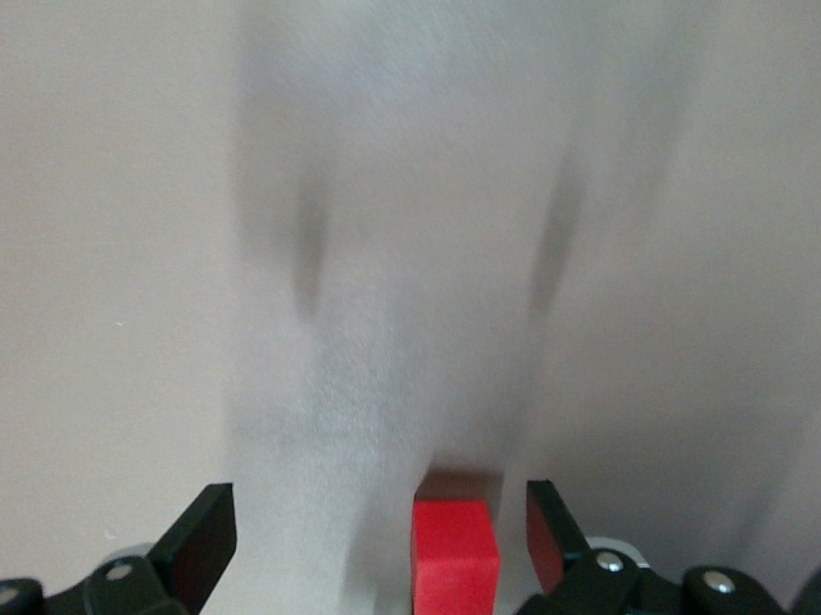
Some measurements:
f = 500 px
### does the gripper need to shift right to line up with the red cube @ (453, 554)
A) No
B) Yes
B)

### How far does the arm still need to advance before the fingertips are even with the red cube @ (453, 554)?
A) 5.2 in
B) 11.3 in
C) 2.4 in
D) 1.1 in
D)

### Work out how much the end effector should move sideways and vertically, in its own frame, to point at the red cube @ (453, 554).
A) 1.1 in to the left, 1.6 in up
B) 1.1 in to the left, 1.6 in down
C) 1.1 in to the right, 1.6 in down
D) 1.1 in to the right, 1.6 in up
C)

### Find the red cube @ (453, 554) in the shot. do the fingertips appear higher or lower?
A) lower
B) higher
B)

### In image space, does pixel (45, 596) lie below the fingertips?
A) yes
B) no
A)

